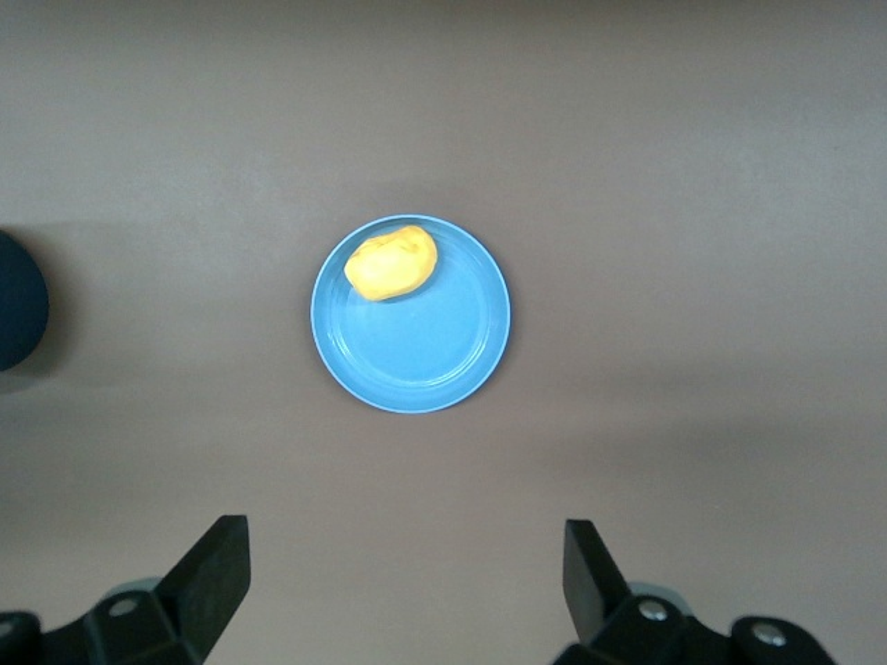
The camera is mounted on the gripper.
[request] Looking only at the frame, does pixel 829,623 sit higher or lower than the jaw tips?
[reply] lower
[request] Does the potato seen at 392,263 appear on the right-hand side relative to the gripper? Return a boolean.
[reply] false
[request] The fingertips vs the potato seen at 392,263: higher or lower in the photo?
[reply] lower
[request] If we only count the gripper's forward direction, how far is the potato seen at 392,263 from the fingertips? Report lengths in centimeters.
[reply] about 35cm
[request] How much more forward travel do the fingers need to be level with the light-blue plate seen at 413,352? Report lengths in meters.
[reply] about 0.39m
